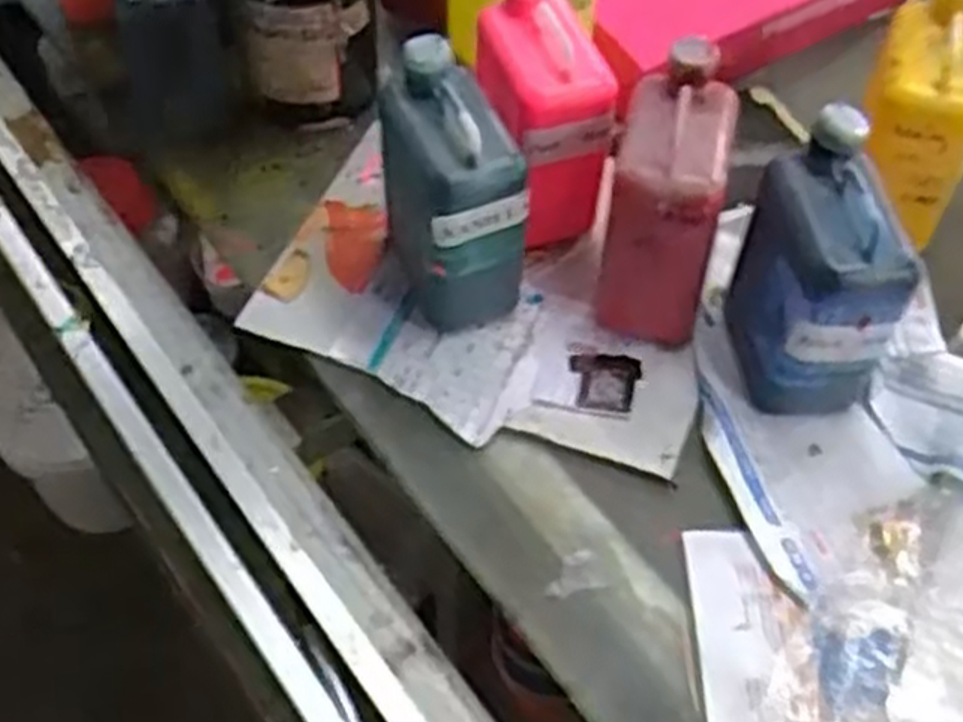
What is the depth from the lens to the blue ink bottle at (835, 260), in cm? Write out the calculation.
Edge pixels: (856, 108), (766, 414)
True span parallel to the image plane ≈ 19.4 cm
Apparent span = √((856 - 766)² + (414 - 108)²) = 319 px
Focal length ≈ 1180 px
Distance = focal length · true span / apparent span = 1180 · 19.4 / 319 = 71.8 cm
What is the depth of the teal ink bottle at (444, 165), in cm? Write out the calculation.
Edge pixels: (437, 34), (469, 329)
True span parallel to the image plane ≈ 19.0 cm
Apparent span = √((469 - 437)² + (329 - 34)²) = 297 px
Distance = focal length · true span / apparent span = 1180 · 19.0 / 297 = 75.5 cm
